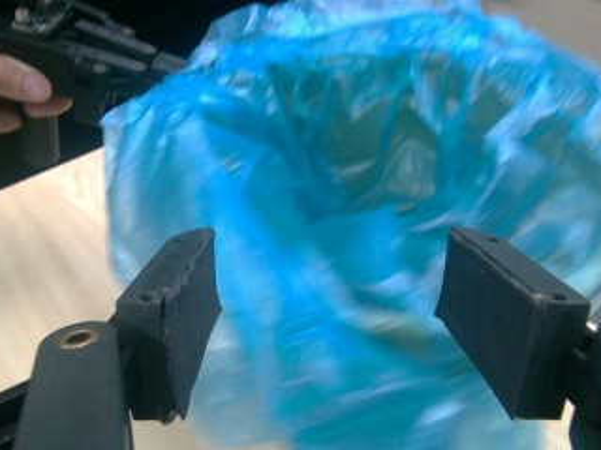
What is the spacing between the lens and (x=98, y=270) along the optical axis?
0.395 metres

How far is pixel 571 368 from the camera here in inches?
2.56

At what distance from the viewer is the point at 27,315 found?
1.180ft

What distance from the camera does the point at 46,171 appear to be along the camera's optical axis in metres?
0.506

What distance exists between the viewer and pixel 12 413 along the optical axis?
5.6cm

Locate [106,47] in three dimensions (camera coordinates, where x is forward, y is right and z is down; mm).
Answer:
(253, -122, -112)

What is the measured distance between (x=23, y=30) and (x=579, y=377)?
0.916ft

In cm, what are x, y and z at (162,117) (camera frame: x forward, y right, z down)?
(18.4, -6.3, -4.9)

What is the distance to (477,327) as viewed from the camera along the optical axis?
84 mm

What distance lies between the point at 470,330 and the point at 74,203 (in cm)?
48.3

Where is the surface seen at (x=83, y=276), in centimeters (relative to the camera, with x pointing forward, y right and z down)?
(39.0, -21.0, 5.0)

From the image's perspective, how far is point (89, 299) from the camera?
37.2cm

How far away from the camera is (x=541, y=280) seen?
7.2 cm

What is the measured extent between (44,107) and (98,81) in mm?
46

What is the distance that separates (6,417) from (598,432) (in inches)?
3.32

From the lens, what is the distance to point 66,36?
0.785 ft
